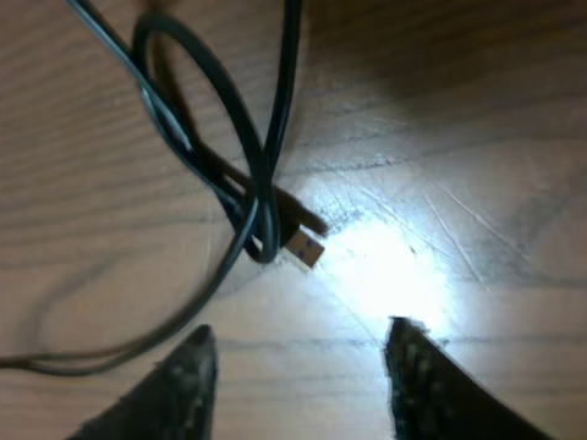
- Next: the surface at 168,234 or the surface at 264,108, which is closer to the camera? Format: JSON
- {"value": "surface at 264,108"}
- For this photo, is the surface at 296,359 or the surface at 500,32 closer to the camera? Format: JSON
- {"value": "surface at 500,32"}
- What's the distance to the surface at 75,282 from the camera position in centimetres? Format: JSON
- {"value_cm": 18.6}
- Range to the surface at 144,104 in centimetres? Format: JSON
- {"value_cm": 13.7}
